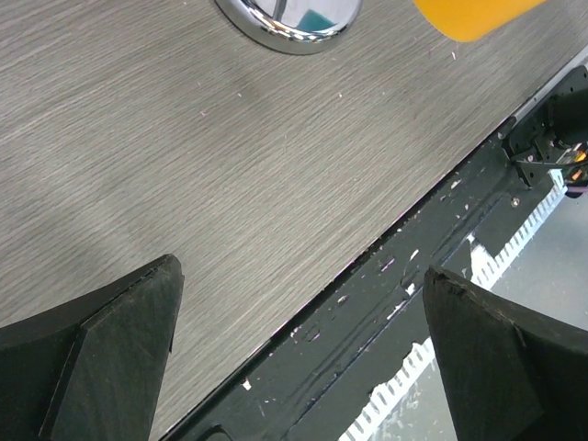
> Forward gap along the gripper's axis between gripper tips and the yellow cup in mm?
90 mm
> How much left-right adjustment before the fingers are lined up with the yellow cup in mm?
Right 68 mm
